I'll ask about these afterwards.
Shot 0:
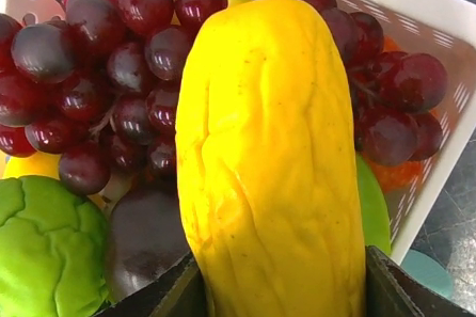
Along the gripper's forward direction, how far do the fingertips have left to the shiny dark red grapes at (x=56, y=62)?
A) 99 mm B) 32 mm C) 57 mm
C
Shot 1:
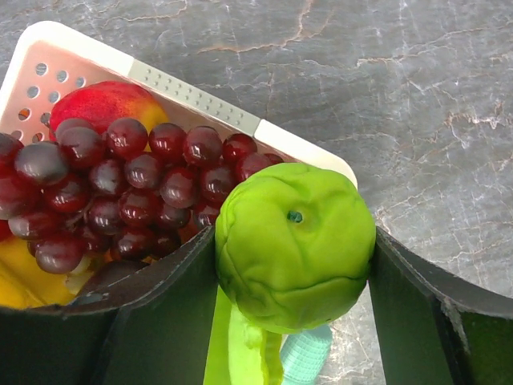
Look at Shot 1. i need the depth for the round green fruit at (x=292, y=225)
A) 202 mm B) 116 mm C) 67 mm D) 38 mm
B
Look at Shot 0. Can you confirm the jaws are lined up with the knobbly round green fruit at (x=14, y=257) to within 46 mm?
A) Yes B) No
B
